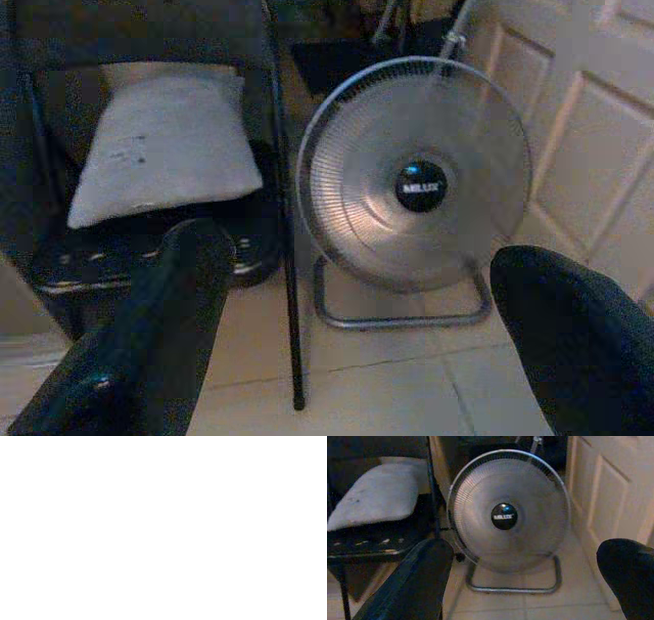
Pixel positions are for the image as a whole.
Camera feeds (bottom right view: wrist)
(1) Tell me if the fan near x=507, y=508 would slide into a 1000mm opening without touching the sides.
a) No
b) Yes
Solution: b
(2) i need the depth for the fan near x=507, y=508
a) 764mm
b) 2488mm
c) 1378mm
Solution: a
